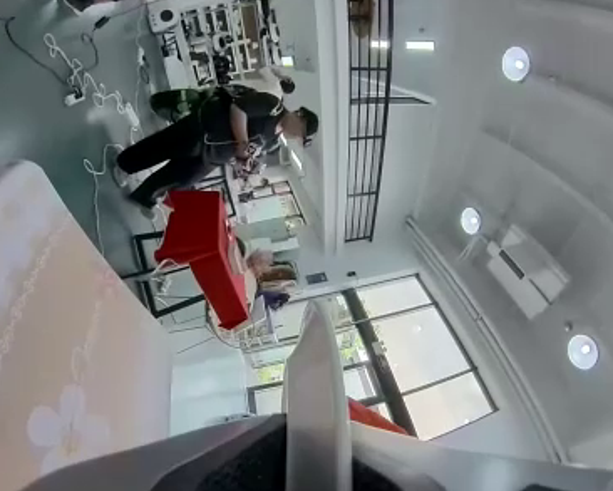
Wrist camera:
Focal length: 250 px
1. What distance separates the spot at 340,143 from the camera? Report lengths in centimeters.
451
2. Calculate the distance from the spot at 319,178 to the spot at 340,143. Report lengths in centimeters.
96
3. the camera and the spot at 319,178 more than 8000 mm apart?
no
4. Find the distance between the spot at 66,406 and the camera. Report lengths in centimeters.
24
